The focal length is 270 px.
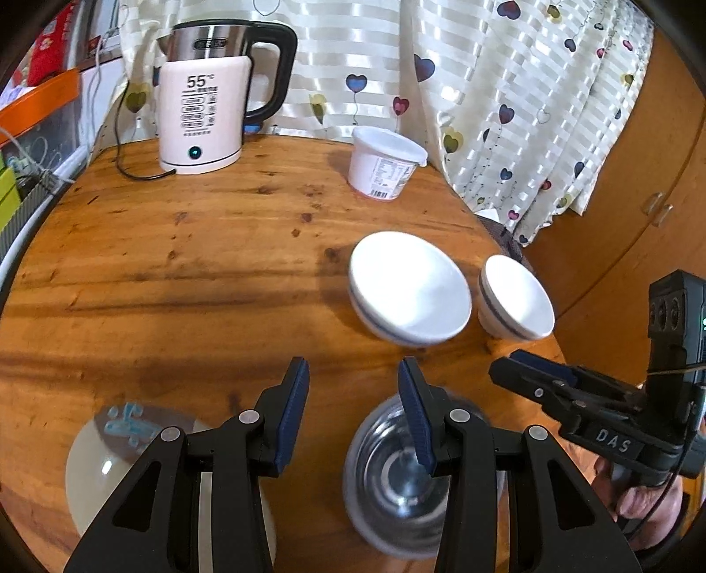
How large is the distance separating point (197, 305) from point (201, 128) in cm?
25.4

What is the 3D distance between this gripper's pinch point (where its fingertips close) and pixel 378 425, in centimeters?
6.0

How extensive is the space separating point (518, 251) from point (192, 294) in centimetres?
86.7

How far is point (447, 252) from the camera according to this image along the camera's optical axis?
1.201 feet

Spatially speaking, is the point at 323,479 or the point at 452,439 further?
the point at 323,479

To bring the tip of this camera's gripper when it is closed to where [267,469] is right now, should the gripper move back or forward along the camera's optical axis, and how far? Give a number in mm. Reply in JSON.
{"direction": "back", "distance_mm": 65}

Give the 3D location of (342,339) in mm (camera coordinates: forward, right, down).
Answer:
(237, -7, 39)

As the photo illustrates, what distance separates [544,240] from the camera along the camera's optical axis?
33.14 inches

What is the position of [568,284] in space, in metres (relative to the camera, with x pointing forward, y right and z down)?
(0.769, 0.807, -0.038)

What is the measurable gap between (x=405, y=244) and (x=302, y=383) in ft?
0.58

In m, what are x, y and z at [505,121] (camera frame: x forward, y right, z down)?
(0.590, 0.465, -0.520)

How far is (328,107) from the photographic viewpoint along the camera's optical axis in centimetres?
48.7

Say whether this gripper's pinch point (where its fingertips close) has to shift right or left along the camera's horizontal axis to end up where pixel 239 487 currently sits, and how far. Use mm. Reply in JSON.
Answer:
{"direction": "left", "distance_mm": 27}

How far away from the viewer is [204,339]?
0.648 feet

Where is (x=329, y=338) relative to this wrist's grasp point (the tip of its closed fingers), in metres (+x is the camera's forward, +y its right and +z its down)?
(0.103, -0.018, 0.003)

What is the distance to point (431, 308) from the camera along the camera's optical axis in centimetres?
23.5

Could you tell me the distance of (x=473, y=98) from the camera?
1.534ft

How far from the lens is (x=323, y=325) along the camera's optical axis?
9.44 inches

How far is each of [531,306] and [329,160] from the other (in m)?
0.41

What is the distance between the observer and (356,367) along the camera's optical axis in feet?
0.73

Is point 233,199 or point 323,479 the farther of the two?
point 233,199

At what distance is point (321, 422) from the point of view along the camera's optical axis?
188 mm

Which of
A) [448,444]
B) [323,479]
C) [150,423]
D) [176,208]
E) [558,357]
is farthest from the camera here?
[558,357]

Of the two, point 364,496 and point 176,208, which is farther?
point 176,208

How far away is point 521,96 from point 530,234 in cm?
50.9

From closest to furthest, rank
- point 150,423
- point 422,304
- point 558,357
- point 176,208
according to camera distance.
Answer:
1. point 150,423
2. point 422,304
3. point 176,208
4. point 558,357

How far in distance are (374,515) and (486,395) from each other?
0.17 metres
